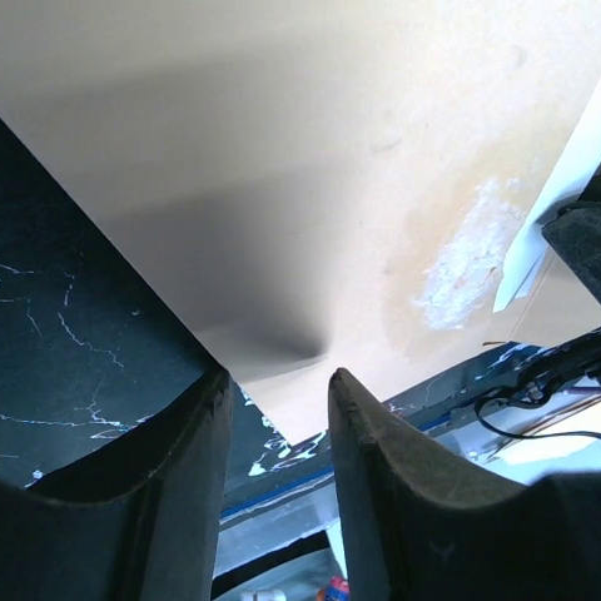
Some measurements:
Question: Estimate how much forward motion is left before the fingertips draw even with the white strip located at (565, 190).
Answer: 0.9 inches

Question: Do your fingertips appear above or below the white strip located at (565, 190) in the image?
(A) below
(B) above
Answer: A

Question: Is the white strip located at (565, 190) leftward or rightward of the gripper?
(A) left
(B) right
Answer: B

